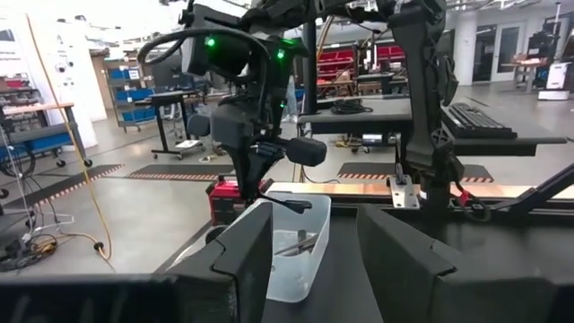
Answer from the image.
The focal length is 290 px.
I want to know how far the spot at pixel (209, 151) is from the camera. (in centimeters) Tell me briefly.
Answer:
From the viewpoint of this photo, the spot at pixel (209, 151) is 442.4 centimeters away.
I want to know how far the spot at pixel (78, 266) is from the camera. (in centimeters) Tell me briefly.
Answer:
From the viewpoint of this photo, the spot at pixel (78, 266) is 195.0 centimeters away.
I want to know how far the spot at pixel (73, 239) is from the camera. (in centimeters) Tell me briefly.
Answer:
From the viewpoint of this photo, the spot at pixel (73, 239) is 230.6 centimeters away.
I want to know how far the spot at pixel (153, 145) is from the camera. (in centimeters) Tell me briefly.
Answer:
From the viewpoint of this photo, the spot at pixel (153, 145) is 488.4 centimeters away.
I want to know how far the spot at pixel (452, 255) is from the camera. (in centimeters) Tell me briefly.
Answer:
From the viewpoint of this photo, the spot at pixel (452, 255) is 6.5 centimeters away.
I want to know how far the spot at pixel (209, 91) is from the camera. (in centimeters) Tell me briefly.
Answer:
From the viewpoint of this photo, the spot at pixel (209, 91) is 483.7 centimeters away.
